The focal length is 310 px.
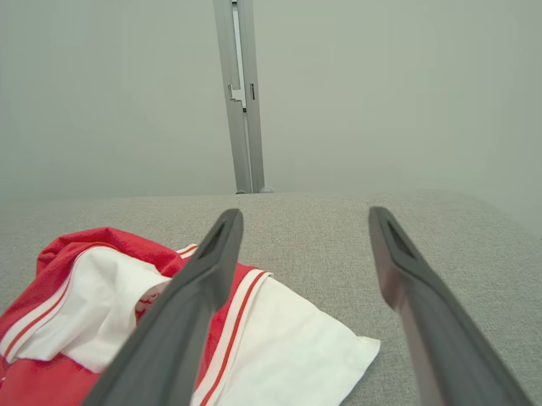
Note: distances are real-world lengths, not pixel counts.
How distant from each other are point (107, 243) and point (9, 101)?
2.407 ft

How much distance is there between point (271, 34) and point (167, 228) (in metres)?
0.491

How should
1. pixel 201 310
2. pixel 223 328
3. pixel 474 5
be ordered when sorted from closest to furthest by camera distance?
pixel 201 310
pixel 223 328
pixel 474 5

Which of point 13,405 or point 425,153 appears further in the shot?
point 425,153

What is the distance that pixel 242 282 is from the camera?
28.6 centimetres

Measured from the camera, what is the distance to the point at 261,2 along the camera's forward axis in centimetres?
63.9

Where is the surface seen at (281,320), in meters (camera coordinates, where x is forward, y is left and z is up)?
(0.261, -0.009, -0.097)

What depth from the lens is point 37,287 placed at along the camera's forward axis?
0.244 m

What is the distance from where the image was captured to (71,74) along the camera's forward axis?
28.15 inches

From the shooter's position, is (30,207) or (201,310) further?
(30,207)

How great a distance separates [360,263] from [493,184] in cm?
67.5

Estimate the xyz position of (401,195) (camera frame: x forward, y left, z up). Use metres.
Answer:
(0.490, -0.210, 0.012)

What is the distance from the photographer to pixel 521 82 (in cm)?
65.9

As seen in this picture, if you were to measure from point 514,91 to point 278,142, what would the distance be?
0.569 metres

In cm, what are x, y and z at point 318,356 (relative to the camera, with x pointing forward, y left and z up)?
(23.1, -3.5, -11.2)

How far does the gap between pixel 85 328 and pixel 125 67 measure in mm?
650

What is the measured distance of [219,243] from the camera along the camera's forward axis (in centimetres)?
9.0

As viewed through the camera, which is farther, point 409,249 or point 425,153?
point 425,153

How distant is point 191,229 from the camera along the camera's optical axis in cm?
40.5

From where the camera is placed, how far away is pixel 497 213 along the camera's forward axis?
1.447 feet

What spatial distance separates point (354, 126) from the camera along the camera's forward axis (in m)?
0.742

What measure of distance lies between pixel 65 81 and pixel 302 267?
28.54 inches

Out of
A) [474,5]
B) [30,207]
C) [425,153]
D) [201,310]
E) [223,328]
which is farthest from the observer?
[425,153]
